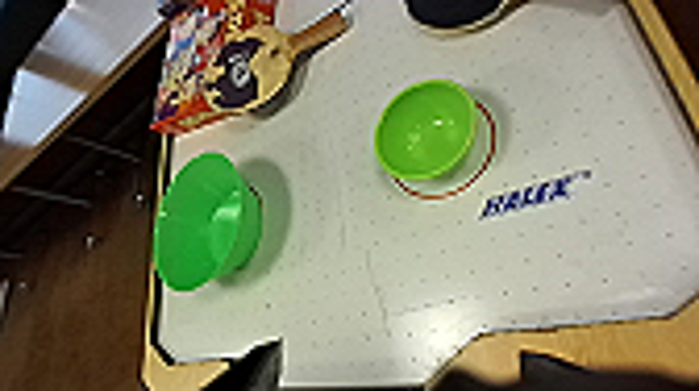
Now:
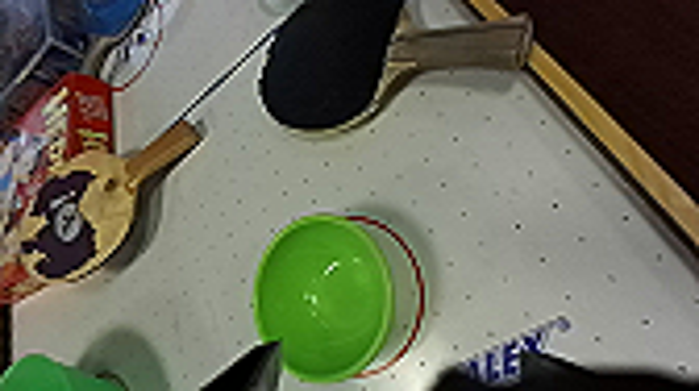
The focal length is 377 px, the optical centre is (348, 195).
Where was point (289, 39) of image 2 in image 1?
out of view
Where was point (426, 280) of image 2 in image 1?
[498, 140]
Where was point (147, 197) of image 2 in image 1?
[297, 68]
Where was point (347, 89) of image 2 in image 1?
out of view
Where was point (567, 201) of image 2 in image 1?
[619, 96]
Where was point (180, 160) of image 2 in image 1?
[327, 44]
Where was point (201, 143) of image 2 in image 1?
[347, 33]
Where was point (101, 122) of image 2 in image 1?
[270, 8]
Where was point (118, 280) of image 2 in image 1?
[262, 127]
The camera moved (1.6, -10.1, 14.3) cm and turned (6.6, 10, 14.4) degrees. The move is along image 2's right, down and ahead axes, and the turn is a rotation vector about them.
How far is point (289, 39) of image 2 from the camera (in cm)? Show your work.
Same point in image 1: out of view, so can't triangulate
Depth by eye ≈ 38.1 cm
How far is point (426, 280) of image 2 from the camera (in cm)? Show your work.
Same point in image 1: (498, 140)
Lens distortion: small
Corrected for the turn = (498, 140) rotated by (-6.6, -10, -14.4) degrees = (413, 160)
Disparity in y = 160 - 280 = -120 px
Pixels from centre = 160 - 195 = -35 px
Depth = (focal length × move down - pixels from centre × move ahead) / disparity = (377 × (-10.1) - (-35) × 14.3) / (-120) = (-3807.7 - (-500.5)) / (-120) = -3307.2 / (-120) = 27.6 cm
